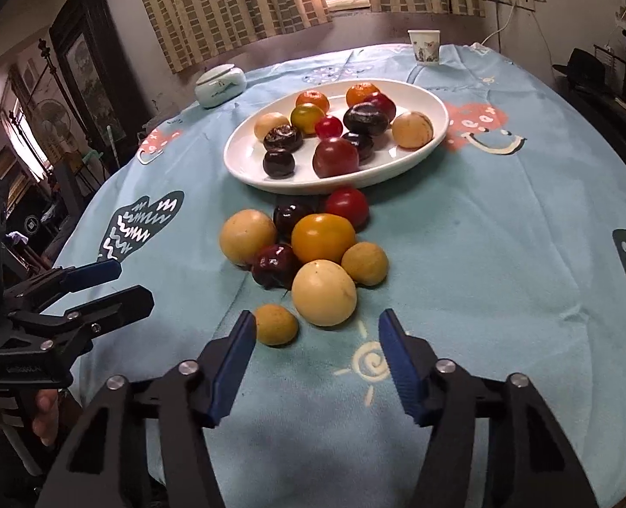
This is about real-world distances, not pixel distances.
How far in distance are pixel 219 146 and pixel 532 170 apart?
411 mm

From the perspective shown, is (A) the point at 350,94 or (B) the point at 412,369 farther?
(A) the point at 350,94

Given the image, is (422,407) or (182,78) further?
(182,78)

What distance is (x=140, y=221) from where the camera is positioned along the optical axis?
304 mm

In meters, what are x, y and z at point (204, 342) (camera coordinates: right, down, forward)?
(-0.076, 0.062, 0.169)

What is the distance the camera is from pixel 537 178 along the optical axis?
0.17 m

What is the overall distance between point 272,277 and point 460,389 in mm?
133

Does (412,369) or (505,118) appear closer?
(412,369)

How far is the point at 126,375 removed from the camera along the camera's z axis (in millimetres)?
158

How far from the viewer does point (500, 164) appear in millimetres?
199

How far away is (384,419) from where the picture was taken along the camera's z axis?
11.2cm

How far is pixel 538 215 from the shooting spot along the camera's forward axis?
15.4 centimetres

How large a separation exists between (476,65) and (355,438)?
2.109 ft

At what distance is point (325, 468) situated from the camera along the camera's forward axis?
10.1cm

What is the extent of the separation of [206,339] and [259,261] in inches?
2.68

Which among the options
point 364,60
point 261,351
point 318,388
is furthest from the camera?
point 364,60

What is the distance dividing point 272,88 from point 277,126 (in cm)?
30.7

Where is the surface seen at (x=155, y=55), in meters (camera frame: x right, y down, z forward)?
(-0.940, -1.161, 1.022)

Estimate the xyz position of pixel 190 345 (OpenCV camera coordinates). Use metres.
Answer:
(-0.088, 0.066, 0.169)

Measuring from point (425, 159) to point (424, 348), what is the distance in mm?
203

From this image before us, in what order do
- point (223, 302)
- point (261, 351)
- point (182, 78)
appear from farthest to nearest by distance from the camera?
point (182, 78) → point (223, 302) → point (261, 351)

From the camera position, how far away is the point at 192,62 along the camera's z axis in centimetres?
98.9

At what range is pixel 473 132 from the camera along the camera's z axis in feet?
0.78
